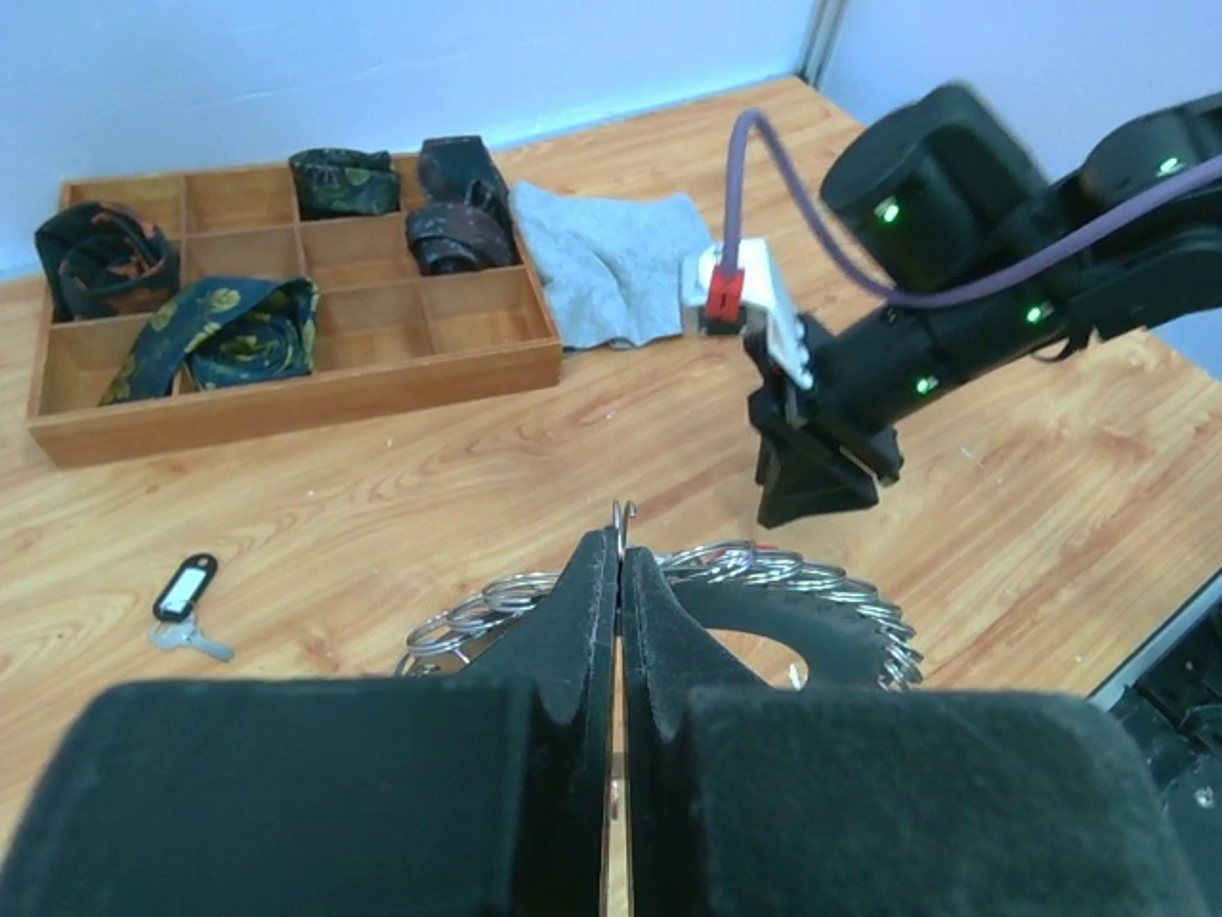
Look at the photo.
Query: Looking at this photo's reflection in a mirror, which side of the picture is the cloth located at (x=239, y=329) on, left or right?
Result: right
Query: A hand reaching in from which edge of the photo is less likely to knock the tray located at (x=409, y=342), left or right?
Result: right
